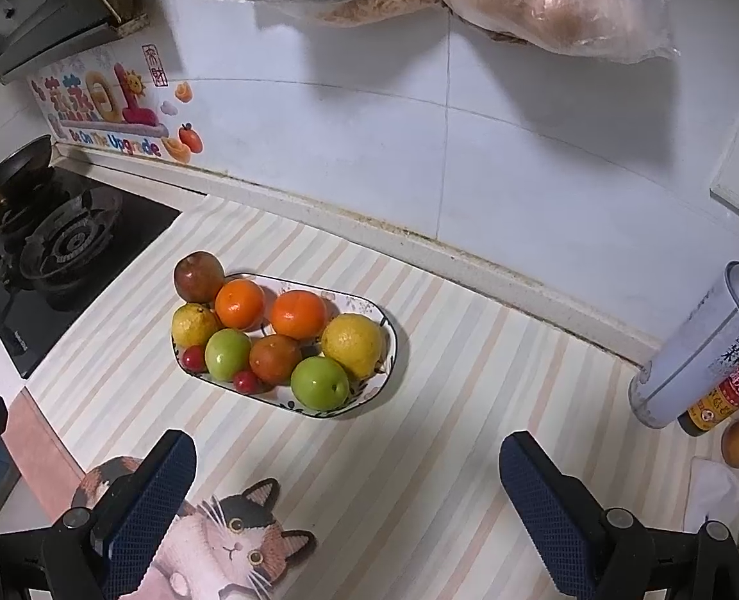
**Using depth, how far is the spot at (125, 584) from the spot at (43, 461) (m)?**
Approximately 0.506 meters

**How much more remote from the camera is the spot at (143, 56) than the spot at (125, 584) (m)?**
Approximately 0.417 meters

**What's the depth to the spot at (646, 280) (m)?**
Approximately 0.357 meters

